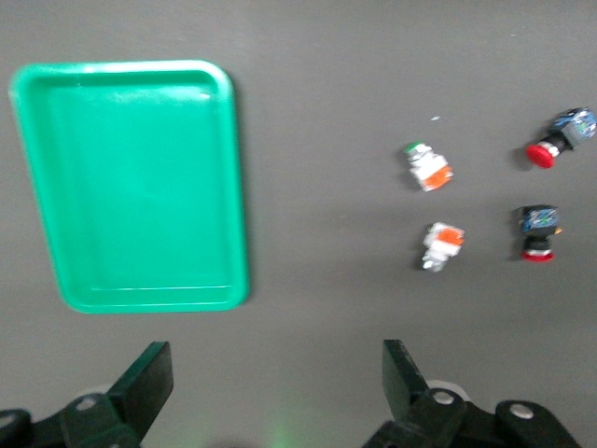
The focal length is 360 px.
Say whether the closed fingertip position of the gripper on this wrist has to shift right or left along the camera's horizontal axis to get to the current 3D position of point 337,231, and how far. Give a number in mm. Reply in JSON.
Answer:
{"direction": "right", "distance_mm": 61}

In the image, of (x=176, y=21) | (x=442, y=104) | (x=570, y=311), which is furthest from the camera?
(x=570, y=311)

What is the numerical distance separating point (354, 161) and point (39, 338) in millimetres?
554

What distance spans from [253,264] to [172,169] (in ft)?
0.57

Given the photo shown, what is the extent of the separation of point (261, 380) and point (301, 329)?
115 millimetres

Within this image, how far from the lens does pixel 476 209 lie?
1.657ft

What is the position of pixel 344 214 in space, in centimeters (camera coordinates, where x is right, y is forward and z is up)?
(6.0, 50.6, 1.9)

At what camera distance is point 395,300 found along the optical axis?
545mm

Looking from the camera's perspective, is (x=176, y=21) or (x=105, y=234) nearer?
(x=176, y=21)

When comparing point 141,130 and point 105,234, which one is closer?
point 141,130

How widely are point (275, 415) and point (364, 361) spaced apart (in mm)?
180

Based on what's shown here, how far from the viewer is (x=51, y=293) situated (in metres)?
0.54

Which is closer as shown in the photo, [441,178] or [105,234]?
[441,178]

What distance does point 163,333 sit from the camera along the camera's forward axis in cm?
56.0

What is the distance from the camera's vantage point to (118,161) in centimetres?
48.3

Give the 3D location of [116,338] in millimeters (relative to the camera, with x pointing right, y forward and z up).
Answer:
(-290, 562, -173)

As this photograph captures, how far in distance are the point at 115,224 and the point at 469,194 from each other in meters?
0.50

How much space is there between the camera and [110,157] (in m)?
0.48

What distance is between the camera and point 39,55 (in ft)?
1.46

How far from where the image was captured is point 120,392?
0.12m

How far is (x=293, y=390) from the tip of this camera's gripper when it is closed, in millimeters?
474

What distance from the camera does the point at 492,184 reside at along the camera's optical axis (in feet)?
1.62

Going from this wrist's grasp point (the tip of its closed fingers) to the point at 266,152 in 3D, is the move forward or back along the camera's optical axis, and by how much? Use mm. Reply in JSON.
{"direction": "forward", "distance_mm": 316}

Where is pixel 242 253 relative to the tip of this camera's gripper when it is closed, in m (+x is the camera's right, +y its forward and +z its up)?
(-0.070, 0.331, 0.027)

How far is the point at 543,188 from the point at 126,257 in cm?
59.7

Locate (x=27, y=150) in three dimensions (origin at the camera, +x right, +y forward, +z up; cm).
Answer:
(-34.5, 45.1, 9.7)

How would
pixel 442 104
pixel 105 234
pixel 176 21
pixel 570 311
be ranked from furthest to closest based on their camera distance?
1. pixel 570 311
2. pixel 105 234
3. pixel 442 104
4. pixel 176 21
